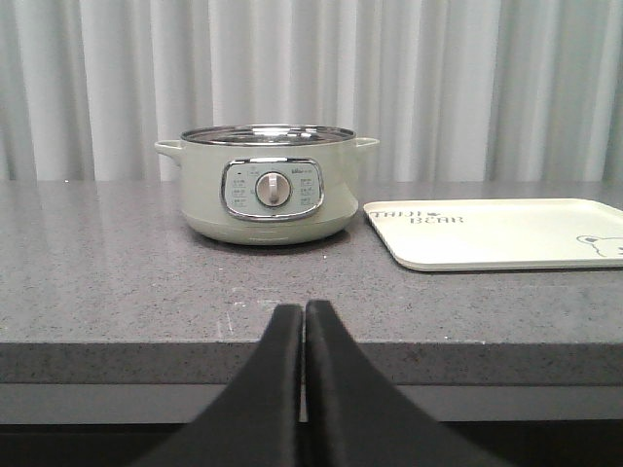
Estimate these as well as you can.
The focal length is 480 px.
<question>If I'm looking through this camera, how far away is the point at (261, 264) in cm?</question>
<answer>56.0 cm</answer>
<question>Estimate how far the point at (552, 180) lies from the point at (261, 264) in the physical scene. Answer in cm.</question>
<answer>76.2 cm</answer>
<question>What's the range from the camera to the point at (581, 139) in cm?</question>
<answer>100.7 cm</answer>
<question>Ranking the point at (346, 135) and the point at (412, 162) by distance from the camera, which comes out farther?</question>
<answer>the point at (412, 162)</answer>
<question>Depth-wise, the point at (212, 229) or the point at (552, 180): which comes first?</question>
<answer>the point at (212, 229)</answer>
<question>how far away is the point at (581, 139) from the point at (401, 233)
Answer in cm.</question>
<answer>60.1 cm</answer>
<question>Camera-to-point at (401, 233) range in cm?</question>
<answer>64.7 cm</answer>
